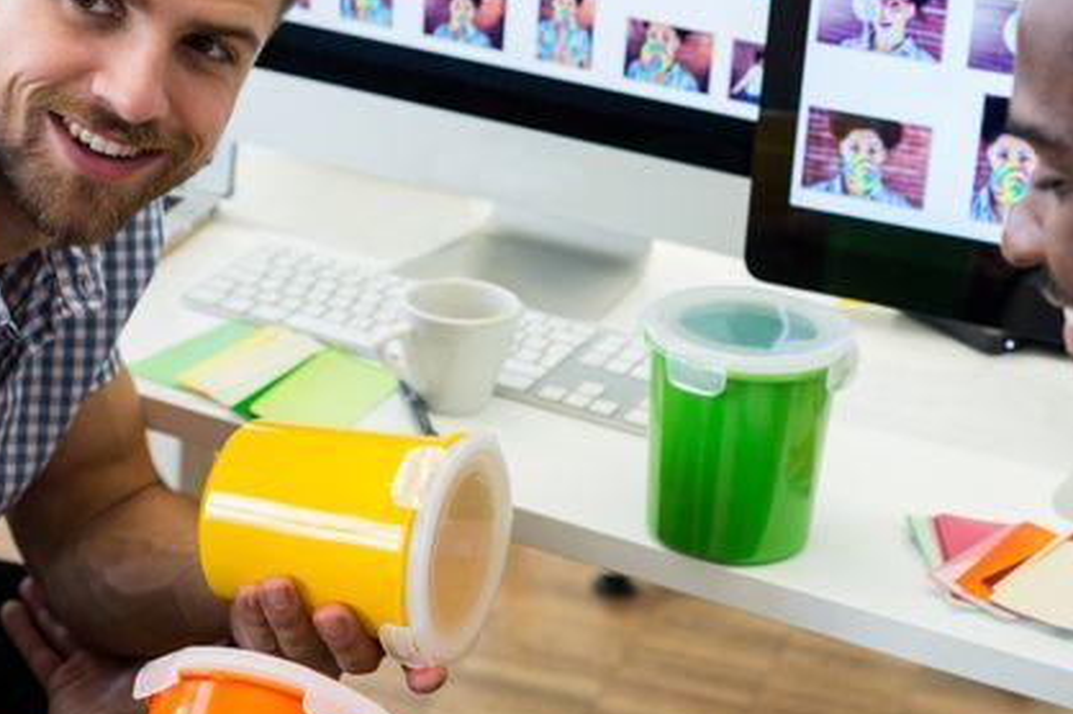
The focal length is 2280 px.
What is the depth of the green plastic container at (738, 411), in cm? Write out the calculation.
Opposite edges: (750, 287), (750, 568)
Physical span ≈ 17.1 cm
Span in pixels = 568 − 287 = 281 px
Depth = focal length × physical span ÷ span in pixels = 2280 × 17.1 ÷ 281 = 138.7 cm
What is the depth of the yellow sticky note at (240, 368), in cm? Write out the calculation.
Opposite edges: (175, 384), (322, 347)
Physical span ≈ 10.6 cm
Span in pixels = √((322 − 175)² + (384 − 347)²) = 152 px
Depth = focal length × physical span ÷ span in pixels = 2280 × 10.6 ÷ 152 = 159.0 cm
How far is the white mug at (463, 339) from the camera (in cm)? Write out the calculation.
Opposite edges: (455, 277), (455, 420)
Physical span ≈ 9.7 cm
Span in pixels = 420 − 277 = 143 px
Depth = focal length × physical span ÷ span in pixels = 2280 × 9.7 ÷ 143 = 154.7 cm
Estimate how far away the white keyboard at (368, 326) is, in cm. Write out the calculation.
Opposite edges: (213, 271), (648, 385)
Physical span ≈ 32.9 cm
Span in pixels = √((648 − 213)² + (385 − 271)²) = 450 px
Depth = focal length × physical span ÷ span in pixels = 2280 × 32.9 ÷ 450 = 166.7 cm
